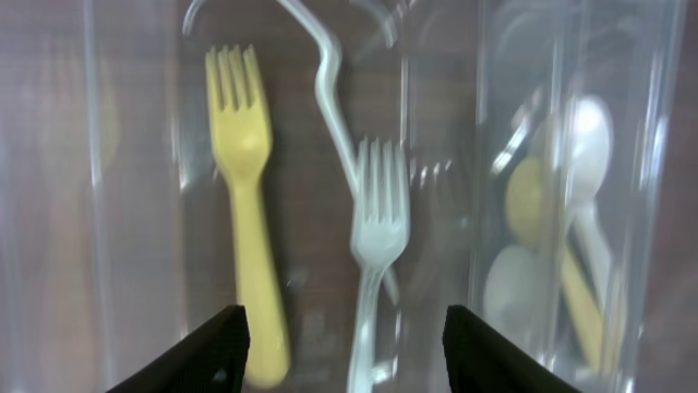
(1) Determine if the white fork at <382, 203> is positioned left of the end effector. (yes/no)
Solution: no
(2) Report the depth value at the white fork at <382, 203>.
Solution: 0.187 m
